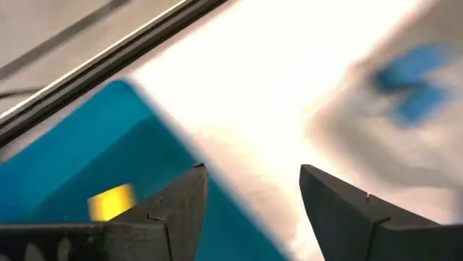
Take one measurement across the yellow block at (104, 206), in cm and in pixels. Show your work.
Real size ≈ 5.2 cm
Endpoints: (88, 213), (134, 194)
Apparent size = √((134 - 88)² + (213 - 194)²) = 50 px
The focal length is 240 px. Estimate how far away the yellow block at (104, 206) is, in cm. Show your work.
Distance from the camera = focal length · real size / apparent size = 240 · 5.2 / 50 = 25.0 cm
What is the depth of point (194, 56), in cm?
31.1
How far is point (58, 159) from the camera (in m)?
0.257
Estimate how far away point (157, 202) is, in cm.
6.7
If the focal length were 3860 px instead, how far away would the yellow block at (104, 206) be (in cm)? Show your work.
Distance from the camera = focal length · real size / apparent size = 3860 · 5.2 / 50 = 401.4 cm
